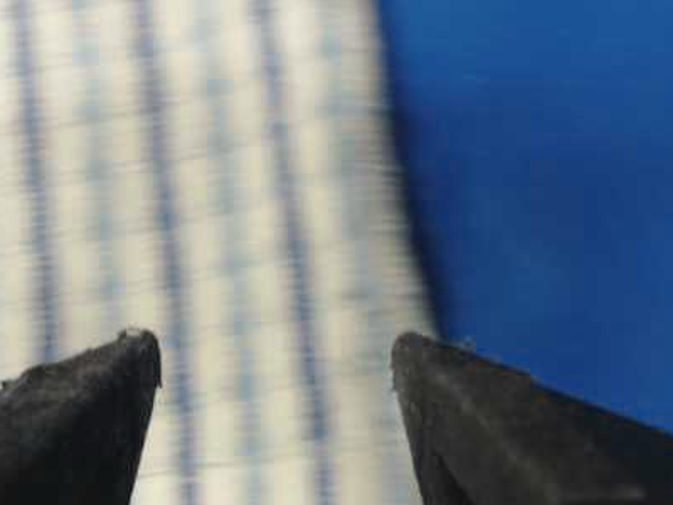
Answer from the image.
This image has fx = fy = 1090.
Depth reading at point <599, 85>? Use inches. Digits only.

9.0

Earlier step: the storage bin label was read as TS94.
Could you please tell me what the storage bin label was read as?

TS94

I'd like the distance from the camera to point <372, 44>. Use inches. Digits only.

9.2

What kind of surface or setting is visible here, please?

Striped cloth beside a plain blue surface

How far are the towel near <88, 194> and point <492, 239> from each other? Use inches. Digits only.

3.4

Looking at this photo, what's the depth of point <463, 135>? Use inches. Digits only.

9.0

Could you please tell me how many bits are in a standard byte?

Eight bits

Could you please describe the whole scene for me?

A pale cloth with dark blue stripes and fainter light blue lines fills the left and middle of the view, beside a plain, bright blue area on the right. Two dark, worn gripper fingers reach in from the bottom corners. The image is somewhat blurry.

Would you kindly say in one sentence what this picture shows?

It is a blurry close-up of two dark gripper fingers in front of a pale, blue-striped fabric next to a solid blue area.

